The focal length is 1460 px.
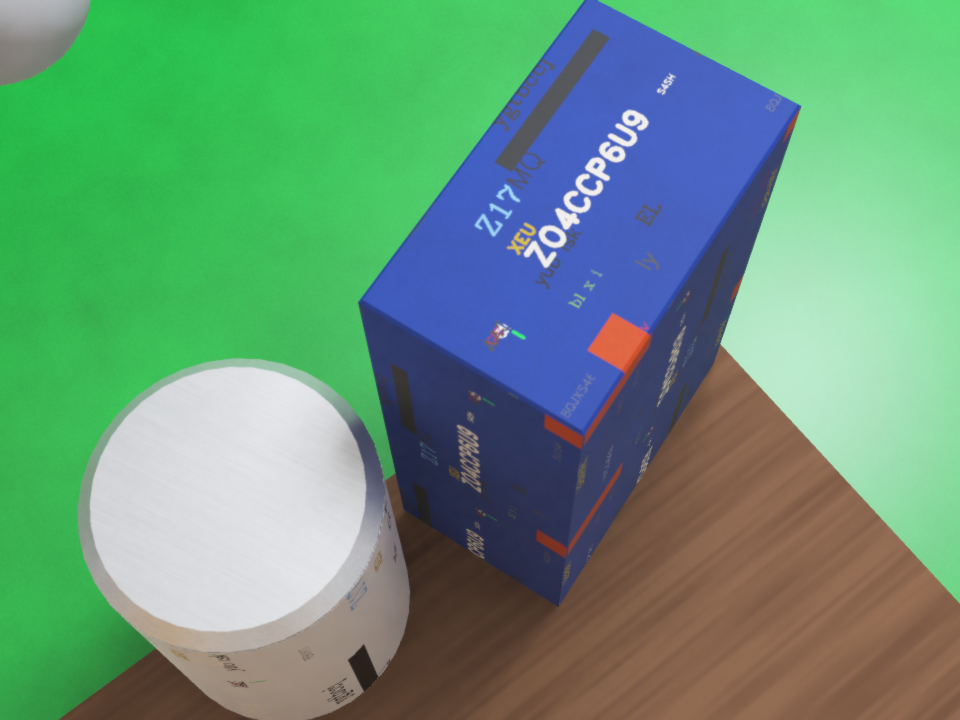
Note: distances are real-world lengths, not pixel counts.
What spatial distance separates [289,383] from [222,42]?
21.6cm

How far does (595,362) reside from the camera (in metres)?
0.31

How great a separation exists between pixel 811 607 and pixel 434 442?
0.14 meters

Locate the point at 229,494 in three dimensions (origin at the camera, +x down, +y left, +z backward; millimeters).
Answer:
(32, 60, -348)

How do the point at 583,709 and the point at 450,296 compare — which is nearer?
the point at 450,296

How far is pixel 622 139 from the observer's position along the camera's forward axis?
331mm

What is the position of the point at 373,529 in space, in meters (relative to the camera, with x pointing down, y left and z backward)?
(0.040, 0.025, -0.347)

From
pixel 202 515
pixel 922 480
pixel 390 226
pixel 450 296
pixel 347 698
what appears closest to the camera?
pixel 450 296

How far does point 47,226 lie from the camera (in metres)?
0.50

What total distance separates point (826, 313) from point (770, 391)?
35 mm

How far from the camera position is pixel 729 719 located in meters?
0.43

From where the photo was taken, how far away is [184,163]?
1.677 feet

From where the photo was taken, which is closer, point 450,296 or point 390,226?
point 450,296

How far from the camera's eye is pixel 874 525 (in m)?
0.46

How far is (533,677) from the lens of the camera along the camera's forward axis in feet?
1.44

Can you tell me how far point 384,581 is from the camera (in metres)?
0.38

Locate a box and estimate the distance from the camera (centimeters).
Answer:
(570, 292), 31.7 centimeters

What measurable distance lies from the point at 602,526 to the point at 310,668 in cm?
10.6
